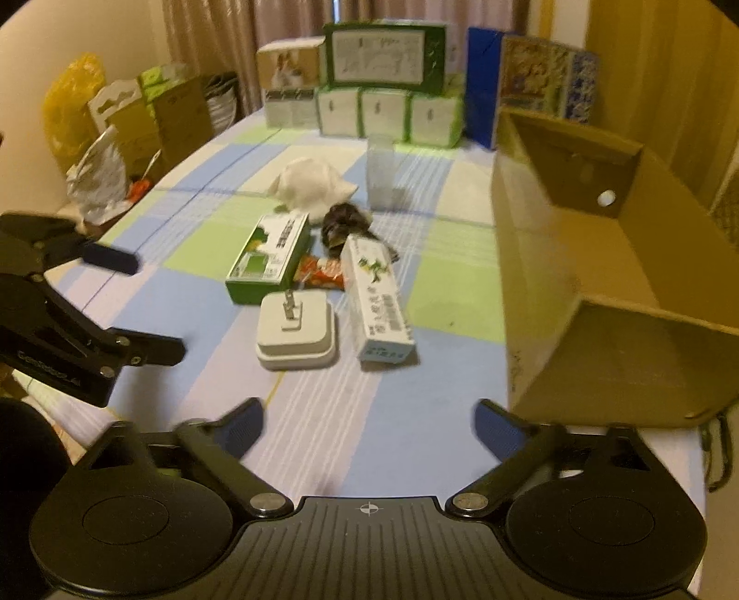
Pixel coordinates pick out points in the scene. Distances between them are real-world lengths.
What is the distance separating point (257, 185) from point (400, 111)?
27.0cm

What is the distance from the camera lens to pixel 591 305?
0.458 feet

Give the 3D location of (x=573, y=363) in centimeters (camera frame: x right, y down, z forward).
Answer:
(11.7, 2.5, 17.2)

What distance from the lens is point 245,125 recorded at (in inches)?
26.43

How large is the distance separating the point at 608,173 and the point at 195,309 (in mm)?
542

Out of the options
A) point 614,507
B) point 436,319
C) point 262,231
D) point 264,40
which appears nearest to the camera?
point 614,507

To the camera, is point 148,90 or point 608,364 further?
point 148,90

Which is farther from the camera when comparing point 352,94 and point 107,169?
point 107,169

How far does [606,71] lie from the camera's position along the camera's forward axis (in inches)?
18.41

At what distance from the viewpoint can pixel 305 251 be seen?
14.22 inches

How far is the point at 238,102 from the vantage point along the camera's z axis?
4.759ft

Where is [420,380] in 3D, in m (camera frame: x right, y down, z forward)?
(0.040, 0.047, 0.265)

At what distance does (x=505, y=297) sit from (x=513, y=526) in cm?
28.3

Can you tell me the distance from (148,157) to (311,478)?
53.24 inches

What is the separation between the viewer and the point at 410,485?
0.211m

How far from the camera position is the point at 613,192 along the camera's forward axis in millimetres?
382

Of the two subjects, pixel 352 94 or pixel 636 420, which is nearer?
pixel 636 420

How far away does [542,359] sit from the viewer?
0.603ft

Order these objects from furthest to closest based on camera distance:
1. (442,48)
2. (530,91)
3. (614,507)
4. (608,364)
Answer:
(530,91), (442,48), (608,364), (614,507)

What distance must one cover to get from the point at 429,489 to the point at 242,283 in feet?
0.761

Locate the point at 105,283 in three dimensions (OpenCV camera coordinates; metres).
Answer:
(-0.340, -0.047, 0.353)

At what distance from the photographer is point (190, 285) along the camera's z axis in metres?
0.343

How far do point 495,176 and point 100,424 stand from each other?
510 millimetres
